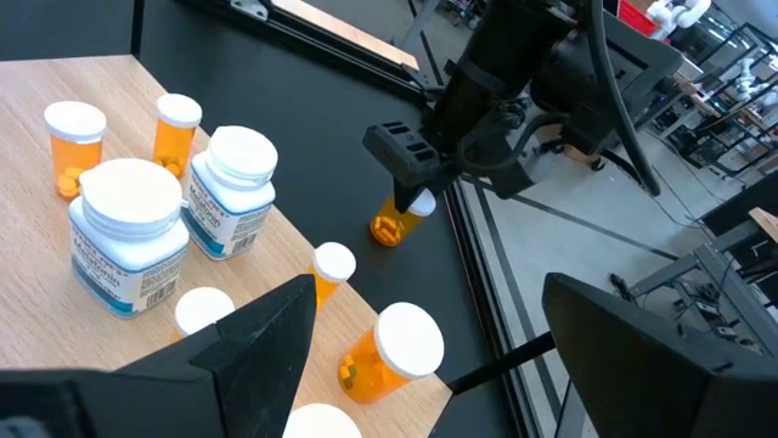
Q1. Scanning upward from the bottom edge of the image, which of the white bottle located at (231, 192) or the wide white cap located at (203, 305) do you hit first?
A1. the wide white cap

Q2. Which vertical line of a 3x3 composition grid lies closer to the wide white cap located at (203, 305): right or left?
A2. left

Q3. Suppose you tipped the photo onto its side so its top edge faced right. Which of the wide white cap located at (203, 305) or the white bottle located at (231, 192) would sit nearer the right edge?
A3. the white bottle

